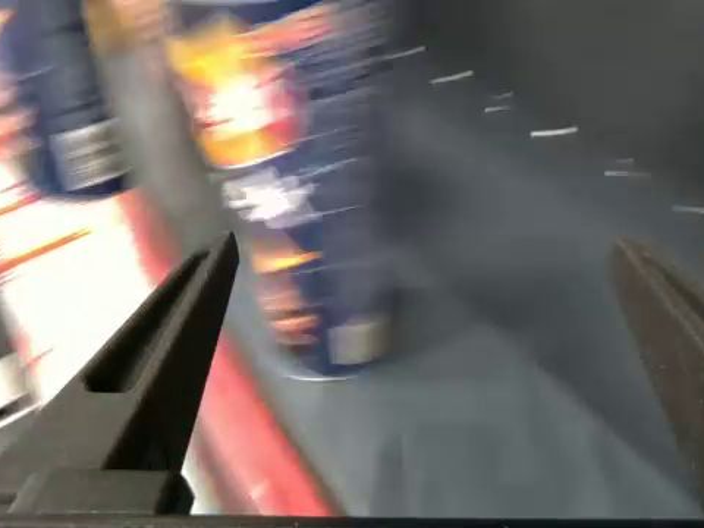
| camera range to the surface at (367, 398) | 27.3 centimeters. |
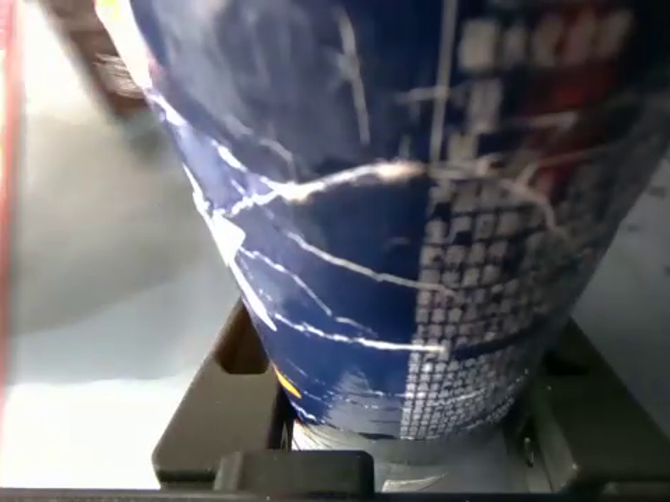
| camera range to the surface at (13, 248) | 26.9 centimeters. |
